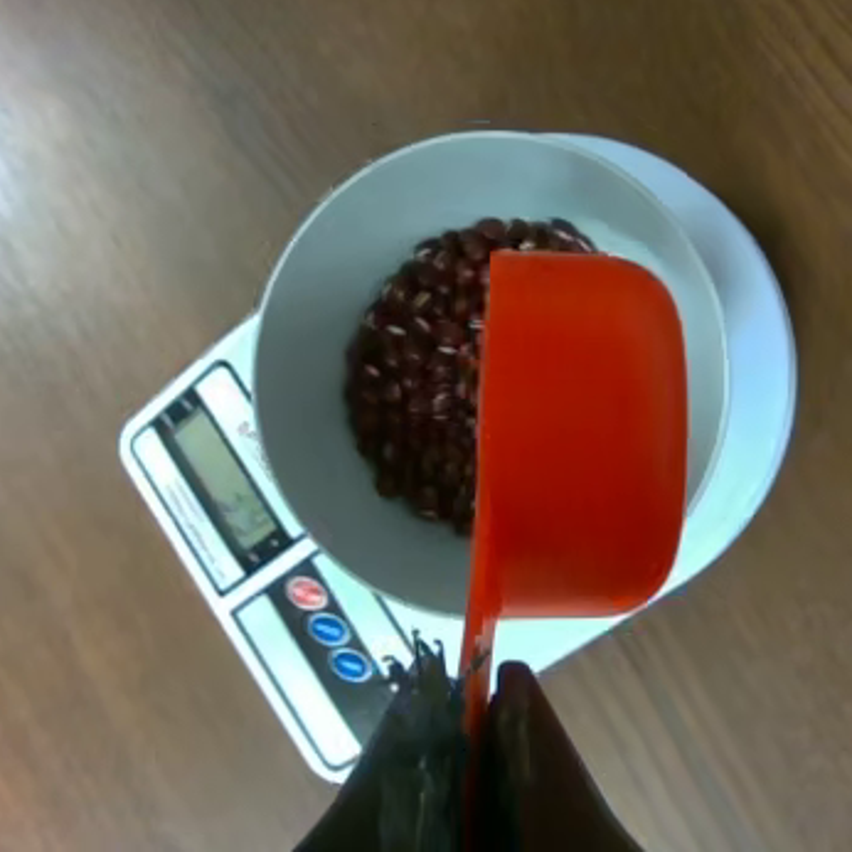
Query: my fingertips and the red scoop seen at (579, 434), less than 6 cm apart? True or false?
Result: true
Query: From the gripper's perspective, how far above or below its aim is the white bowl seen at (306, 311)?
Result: up: 0.3 cm
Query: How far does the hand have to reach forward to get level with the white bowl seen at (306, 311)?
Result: about 14.1 cm
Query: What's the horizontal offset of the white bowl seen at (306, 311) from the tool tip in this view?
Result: left: 5.0 cm
